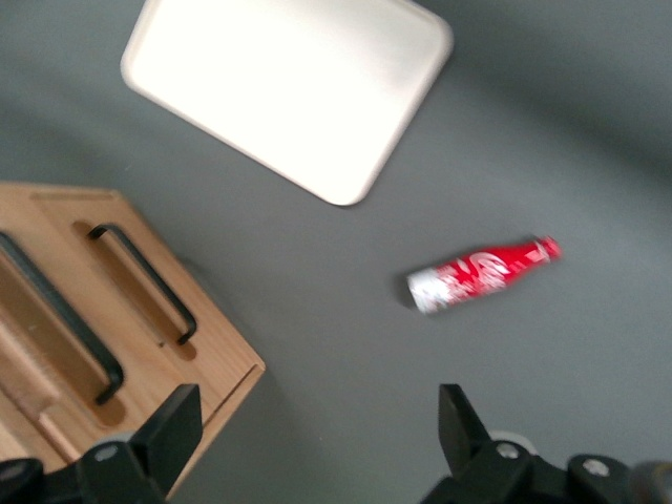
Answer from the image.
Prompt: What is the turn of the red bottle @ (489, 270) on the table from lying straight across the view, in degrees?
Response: About 20 deg.

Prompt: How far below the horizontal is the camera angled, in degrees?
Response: About 80 deg.

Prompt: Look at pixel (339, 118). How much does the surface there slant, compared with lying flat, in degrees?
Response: About 0 deg.

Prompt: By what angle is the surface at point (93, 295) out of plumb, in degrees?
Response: About 3 deg.

